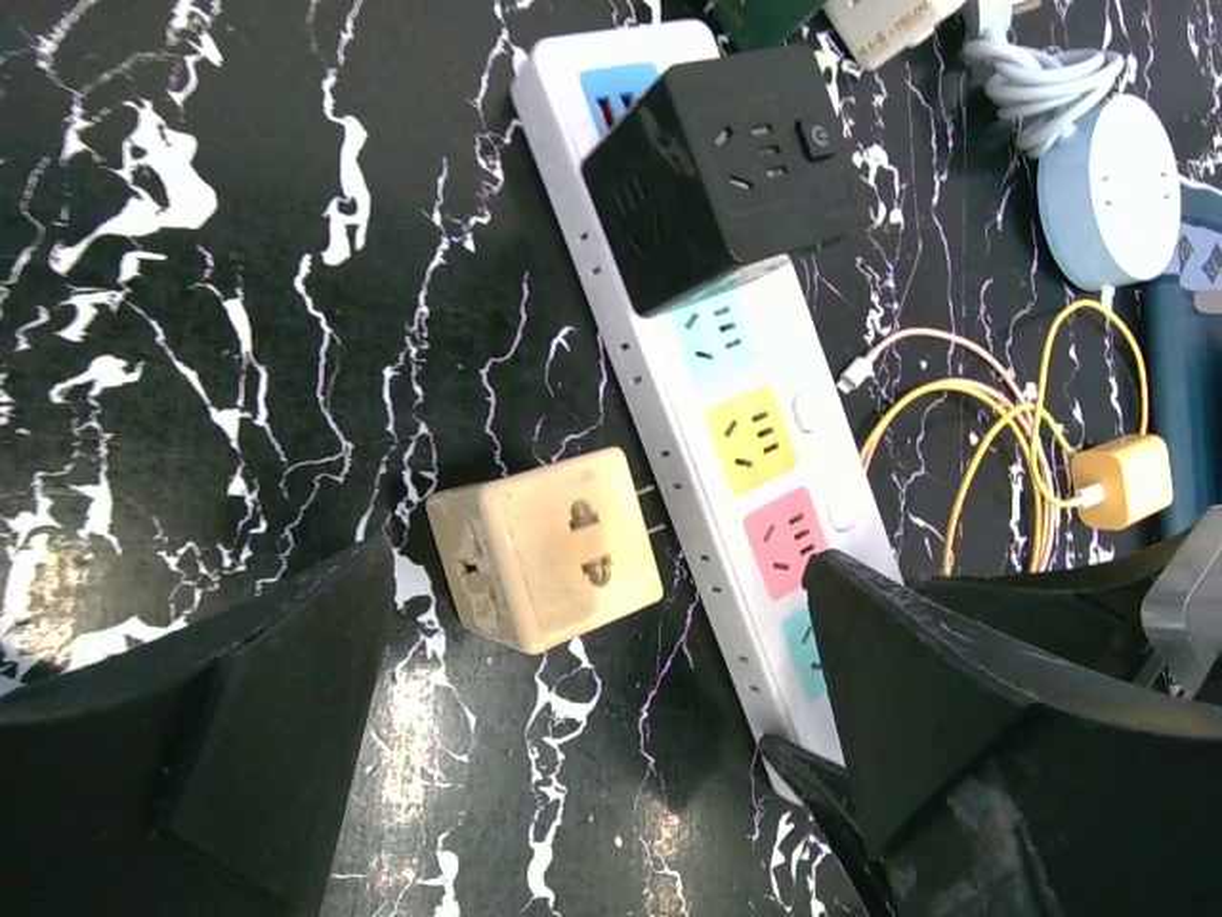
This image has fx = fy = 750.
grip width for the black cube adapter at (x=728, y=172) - 8 cm
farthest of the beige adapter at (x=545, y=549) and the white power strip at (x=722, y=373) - the white power strip
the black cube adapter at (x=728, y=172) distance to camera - 21 cm
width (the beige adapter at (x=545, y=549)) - 5 cm
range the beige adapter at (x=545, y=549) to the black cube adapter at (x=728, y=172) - 12 cm
